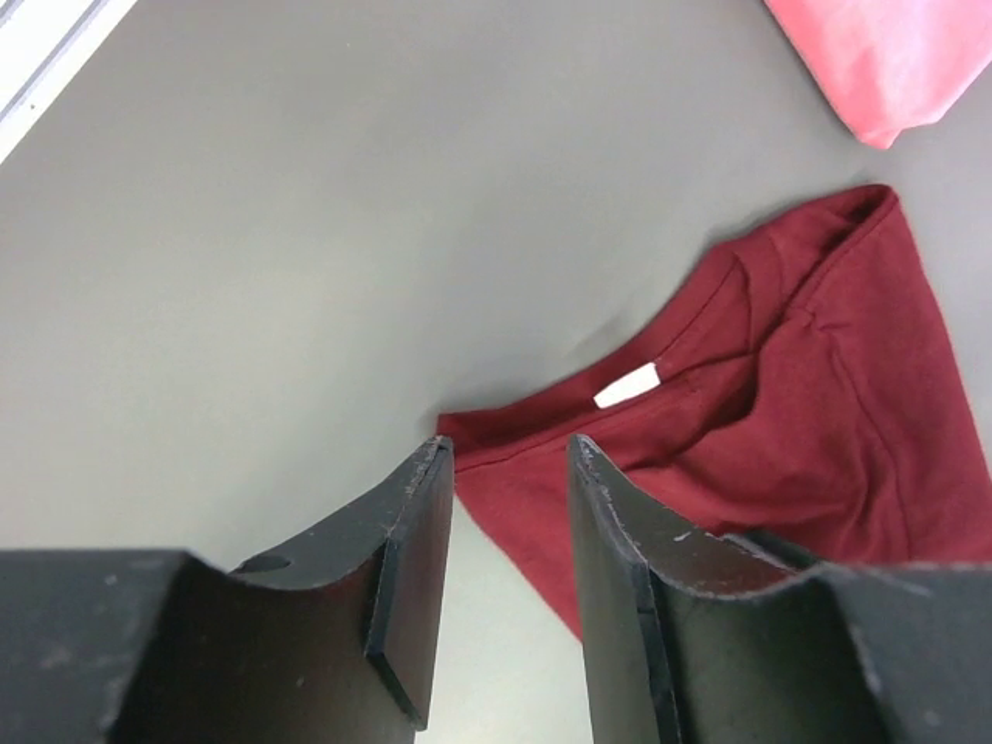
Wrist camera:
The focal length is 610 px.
Tell me if the tool tip is pointed at the collar with no more than 5 cm of miss.
Answer: no
Would you say the white tag is left or right of the gripper?
Answer: right
Looking at the image, how far left or right of the fingertips is the salmon shirt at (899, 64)? Use cm.
Answer: right by 16.2 cm
